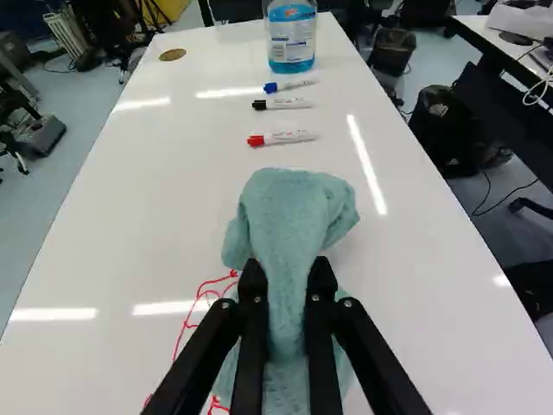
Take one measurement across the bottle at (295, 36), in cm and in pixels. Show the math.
Physical size ≈ 10.1 cm
Endpoints: (268, 36), (314, 36)
Size in pixels = 314 - 268 = 46 px
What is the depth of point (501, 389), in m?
0.180
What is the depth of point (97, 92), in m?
2.087
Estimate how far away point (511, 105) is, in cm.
53.2
